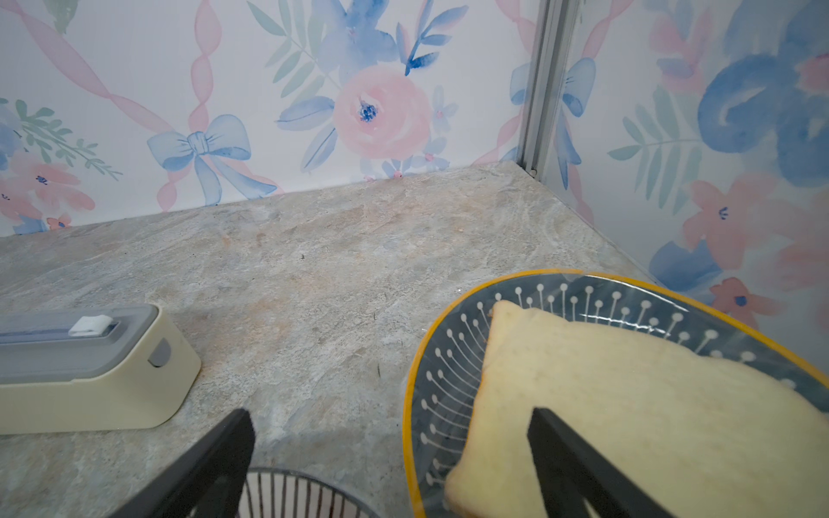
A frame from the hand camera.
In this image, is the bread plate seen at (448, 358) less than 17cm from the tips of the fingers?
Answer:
yes
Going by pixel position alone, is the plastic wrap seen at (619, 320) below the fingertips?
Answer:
no
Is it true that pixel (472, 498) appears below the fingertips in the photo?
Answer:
yes
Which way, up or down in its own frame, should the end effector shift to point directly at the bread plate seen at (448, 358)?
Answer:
down
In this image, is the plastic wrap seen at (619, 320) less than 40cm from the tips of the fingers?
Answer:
yes
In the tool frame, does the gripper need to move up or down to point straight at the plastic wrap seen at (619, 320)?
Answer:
down
